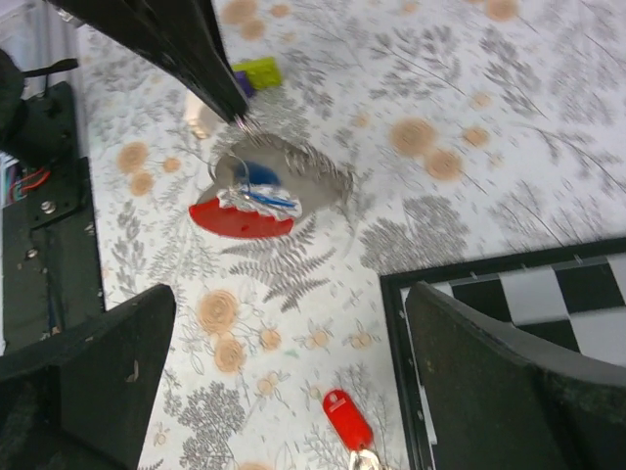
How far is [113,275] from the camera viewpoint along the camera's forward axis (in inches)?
16.43

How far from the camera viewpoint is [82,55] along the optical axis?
0.552 meters

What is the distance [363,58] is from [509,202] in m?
0.206

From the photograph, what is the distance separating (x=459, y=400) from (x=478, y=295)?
0.734 ft

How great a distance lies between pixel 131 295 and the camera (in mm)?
404

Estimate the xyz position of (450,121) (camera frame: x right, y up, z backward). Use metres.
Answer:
(0.124, 0.102, -0.389)

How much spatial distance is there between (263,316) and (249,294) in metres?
0.025

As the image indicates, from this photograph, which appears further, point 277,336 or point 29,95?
point 29,95

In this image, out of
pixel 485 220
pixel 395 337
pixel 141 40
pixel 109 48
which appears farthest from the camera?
pixel 109 48

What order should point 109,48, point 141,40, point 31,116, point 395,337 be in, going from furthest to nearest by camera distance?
point 109,48 > point 31,116 > point 395,337 > point 141,40

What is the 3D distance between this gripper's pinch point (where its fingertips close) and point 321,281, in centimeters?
21.8

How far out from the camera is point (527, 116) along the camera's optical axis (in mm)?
373

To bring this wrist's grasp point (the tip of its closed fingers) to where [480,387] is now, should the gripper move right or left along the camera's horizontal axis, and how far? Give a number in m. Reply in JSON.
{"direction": "right", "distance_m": 0.045}

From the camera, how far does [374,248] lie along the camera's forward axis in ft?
1.195

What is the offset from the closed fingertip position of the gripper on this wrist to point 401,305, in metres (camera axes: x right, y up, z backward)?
(0.074, -0.033, -0.173)

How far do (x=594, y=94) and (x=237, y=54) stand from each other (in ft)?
1.164

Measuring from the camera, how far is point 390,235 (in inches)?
14.35

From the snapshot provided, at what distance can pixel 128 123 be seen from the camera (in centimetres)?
48.6

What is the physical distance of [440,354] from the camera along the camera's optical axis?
0.118 meters

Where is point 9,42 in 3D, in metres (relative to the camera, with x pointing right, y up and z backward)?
(-0.450, 0.285, -0.601)

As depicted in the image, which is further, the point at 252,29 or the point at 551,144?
the point at 252,29

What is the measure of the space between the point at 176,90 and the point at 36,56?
0.258 metres

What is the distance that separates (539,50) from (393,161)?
166 millimetres

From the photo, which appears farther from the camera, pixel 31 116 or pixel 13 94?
pixel 31 116

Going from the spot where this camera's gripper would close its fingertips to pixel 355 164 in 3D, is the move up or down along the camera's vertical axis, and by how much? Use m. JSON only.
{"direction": "up", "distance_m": 0.085}

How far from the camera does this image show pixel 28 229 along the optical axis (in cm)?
46.2

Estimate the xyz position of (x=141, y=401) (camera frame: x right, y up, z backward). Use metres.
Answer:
(-0.048, -0.046, -0.114)
